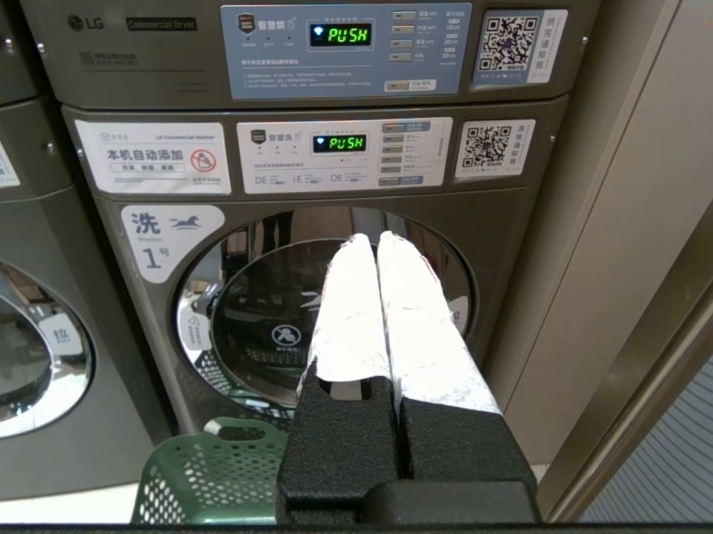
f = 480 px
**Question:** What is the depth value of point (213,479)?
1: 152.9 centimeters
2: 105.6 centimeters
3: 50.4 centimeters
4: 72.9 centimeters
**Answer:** 2

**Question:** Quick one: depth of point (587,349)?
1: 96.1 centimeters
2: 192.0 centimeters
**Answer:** 1

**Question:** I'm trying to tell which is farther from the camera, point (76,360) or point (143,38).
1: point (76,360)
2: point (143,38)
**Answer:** 1

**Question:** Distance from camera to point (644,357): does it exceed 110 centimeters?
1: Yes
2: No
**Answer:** 2

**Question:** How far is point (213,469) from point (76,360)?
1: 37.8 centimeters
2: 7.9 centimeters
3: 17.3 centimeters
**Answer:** 1

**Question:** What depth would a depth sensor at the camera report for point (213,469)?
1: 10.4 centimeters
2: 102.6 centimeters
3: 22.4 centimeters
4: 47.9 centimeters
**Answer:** 2

